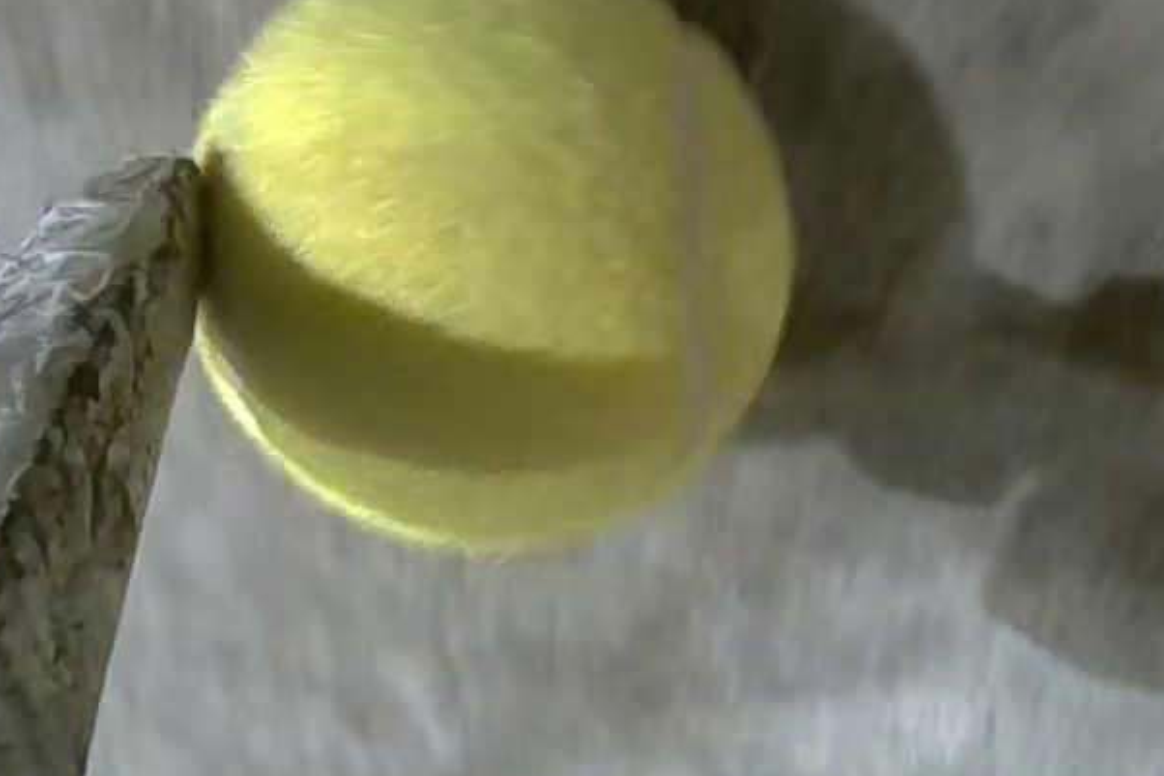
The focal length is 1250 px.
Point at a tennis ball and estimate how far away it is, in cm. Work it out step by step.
Position in the image: (495, 246)
Edge pixels: (207, 254), (795, 242)
Size in pixels = sqrt((795 - 207)^2 + (254 - 242)^2) = 588 px
True size: about 5.9 cm
Distance from the camera = focal length * true size / size in pixels = 1250 * 5.9 / 588 = 12.5 cm
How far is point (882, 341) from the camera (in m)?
0.159
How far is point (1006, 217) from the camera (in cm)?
14.7
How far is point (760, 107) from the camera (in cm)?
15.6
